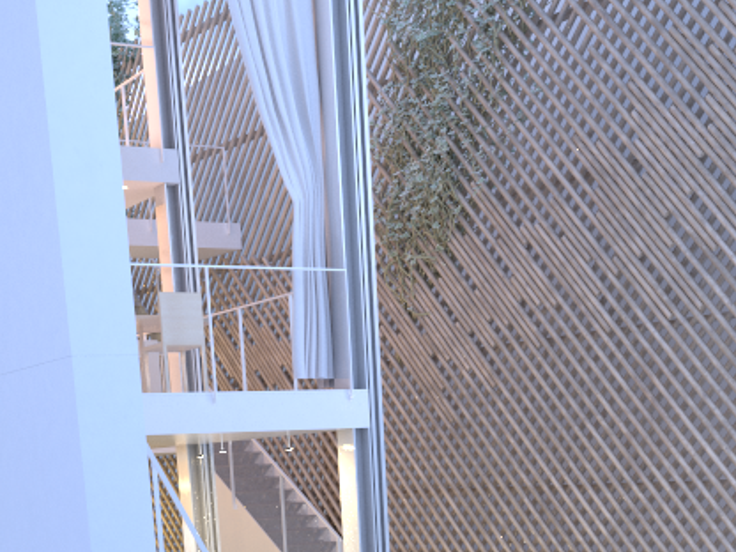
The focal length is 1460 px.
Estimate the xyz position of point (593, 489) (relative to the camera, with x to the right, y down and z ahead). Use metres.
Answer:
(1.21, 1.08, 8.00)

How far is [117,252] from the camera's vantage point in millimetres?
4252

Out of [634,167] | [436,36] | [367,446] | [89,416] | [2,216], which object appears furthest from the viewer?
[436,36]

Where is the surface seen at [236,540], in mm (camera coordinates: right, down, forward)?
(-888, 1667, 9836)

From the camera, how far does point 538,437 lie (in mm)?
8342

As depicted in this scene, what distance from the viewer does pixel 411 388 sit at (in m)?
9.27

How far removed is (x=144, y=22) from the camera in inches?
340

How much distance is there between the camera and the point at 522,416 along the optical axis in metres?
8.45

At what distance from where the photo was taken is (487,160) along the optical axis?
8.93 metres

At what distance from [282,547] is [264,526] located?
0.94ft

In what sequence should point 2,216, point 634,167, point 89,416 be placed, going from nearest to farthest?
point 89,416 < point 2,216 < point 634,167

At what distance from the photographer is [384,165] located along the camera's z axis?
965cm

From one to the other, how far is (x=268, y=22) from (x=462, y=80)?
2.28m

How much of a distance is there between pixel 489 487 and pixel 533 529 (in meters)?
0.43

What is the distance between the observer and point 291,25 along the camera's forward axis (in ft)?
22.9

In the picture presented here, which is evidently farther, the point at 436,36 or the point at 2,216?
the point at 436,36

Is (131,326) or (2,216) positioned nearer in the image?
(131,326)

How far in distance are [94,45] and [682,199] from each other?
4.00m

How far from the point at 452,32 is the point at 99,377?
537 centimetres

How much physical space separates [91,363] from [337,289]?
2.75 meters

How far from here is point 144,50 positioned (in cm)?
864

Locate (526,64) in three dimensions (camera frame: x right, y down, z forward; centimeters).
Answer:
(83, -101, 859)

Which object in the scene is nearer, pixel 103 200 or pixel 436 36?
pixel 103 200
